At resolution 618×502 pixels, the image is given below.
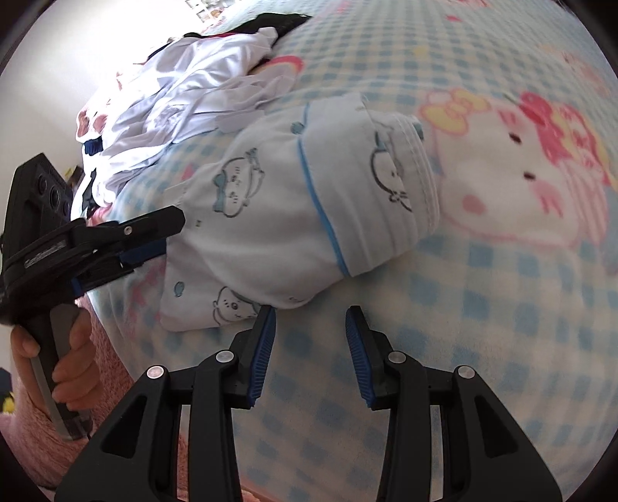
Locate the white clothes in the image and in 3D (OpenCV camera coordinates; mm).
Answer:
[185, 100], at (-160, -200, 238)

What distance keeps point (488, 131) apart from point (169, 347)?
11.61 inches

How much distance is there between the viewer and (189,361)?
0.14 metres

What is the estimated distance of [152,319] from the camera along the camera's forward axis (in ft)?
0.54

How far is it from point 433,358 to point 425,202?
7.7cm

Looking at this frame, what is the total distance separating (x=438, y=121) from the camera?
141mm

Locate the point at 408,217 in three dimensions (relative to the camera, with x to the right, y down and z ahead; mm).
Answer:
(45, -15, 98)

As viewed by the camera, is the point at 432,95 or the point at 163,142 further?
the point at 163,142

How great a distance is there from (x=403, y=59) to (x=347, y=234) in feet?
0.77

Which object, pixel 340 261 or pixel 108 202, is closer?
pixel 340 261

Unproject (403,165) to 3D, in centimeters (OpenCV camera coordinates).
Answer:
(4.3, -3.9, 9.5)

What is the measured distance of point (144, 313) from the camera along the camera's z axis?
0.555ft

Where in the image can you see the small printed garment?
(309,201)

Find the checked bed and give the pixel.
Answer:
(483, 309)

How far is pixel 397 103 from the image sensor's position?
159mm

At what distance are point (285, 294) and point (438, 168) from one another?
0.12 metres

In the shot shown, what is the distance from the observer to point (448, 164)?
0.426 ft

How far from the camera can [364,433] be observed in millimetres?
96

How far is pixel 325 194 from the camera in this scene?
106 millimetres

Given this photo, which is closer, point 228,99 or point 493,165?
point 493,165
